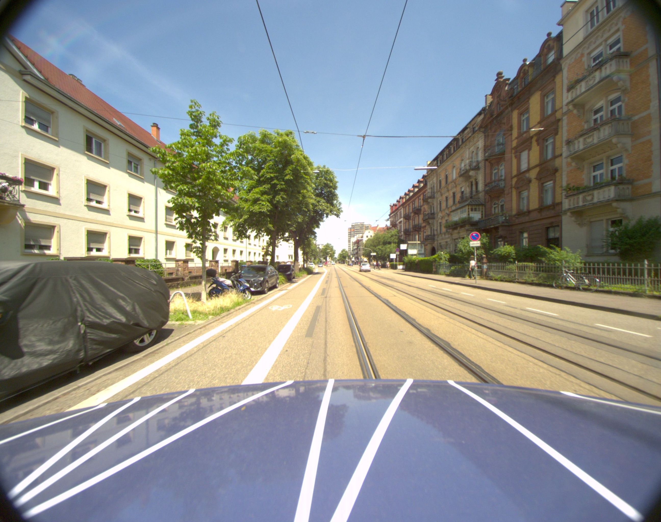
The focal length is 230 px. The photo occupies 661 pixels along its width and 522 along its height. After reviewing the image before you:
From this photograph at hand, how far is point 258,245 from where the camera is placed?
147ft

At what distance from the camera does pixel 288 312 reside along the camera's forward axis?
7974mm

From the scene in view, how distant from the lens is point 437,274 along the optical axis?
84.0 feet

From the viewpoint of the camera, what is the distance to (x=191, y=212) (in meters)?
7.19

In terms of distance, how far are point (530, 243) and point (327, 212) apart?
771 inches

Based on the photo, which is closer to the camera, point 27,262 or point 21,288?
point 21,288

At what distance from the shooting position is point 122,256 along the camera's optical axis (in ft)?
52.2

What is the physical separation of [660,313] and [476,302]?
455cm

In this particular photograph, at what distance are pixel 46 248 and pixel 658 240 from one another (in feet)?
105

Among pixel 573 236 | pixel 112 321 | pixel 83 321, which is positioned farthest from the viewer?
pixel 573 236

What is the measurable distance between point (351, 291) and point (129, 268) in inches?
397

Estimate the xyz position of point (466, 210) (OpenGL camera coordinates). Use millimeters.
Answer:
(15676, 6165, -27051)

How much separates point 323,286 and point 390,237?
136 ft

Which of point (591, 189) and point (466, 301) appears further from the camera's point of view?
point (591, 189)

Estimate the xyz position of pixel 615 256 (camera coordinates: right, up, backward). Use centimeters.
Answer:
(1754, 47, -1433)

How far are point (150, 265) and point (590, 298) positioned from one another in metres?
19.2

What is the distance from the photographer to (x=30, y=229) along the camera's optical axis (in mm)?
11190

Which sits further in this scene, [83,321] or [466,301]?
[466,301]

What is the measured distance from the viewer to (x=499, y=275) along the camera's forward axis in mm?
16779

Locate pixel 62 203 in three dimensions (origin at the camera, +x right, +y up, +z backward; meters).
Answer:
(-14.33, 3.18, -12.35)

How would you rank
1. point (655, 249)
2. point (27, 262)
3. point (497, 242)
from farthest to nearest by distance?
point (497, 242) > point (655, 249) > point (27, 262)

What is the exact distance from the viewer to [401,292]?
12148 millimetres

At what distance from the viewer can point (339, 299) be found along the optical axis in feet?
33.2
